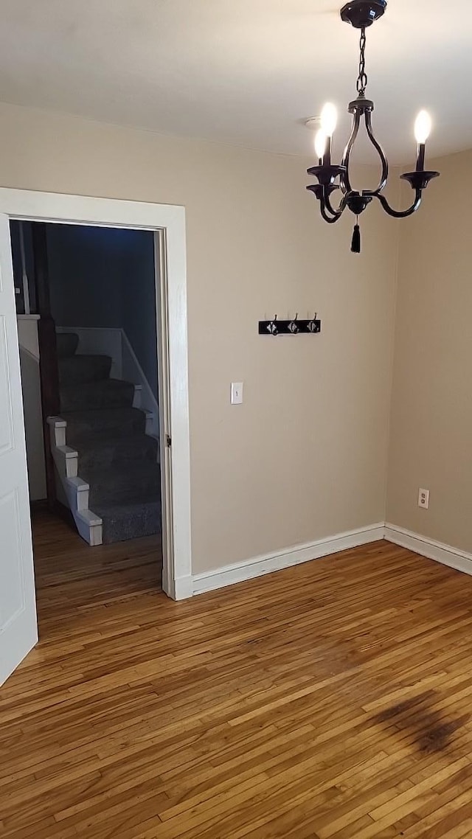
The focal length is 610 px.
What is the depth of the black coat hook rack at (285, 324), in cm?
352.3
